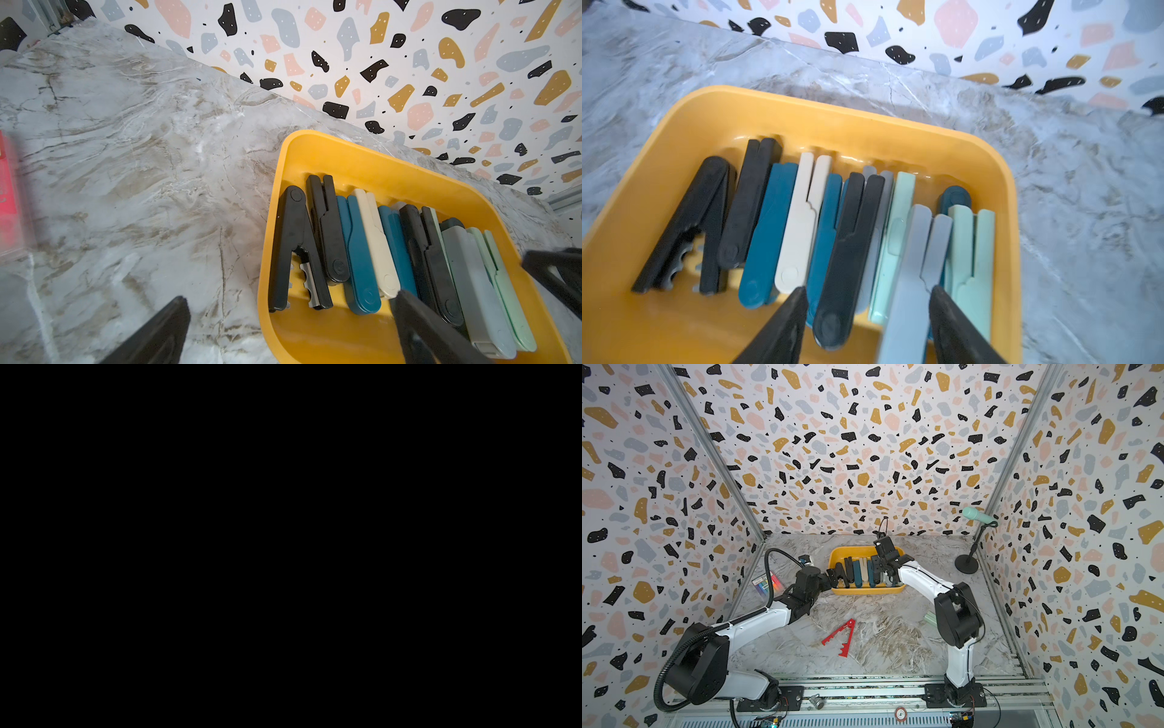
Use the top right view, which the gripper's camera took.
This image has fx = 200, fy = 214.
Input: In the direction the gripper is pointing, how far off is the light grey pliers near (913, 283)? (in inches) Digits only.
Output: 2.0
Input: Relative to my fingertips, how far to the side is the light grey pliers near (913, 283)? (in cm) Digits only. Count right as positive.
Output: 3.5
